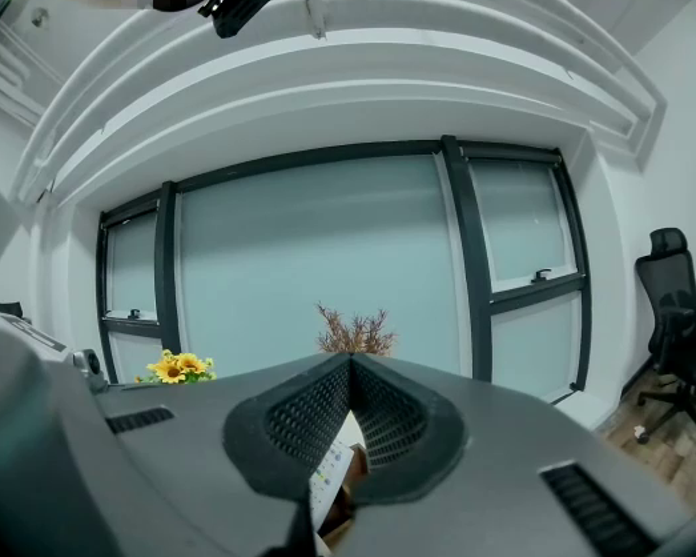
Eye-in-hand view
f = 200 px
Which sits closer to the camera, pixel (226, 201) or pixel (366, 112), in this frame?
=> pixel (366, 112)
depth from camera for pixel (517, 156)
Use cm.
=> 83.5
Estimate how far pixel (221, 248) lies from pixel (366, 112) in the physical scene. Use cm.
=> 99.1
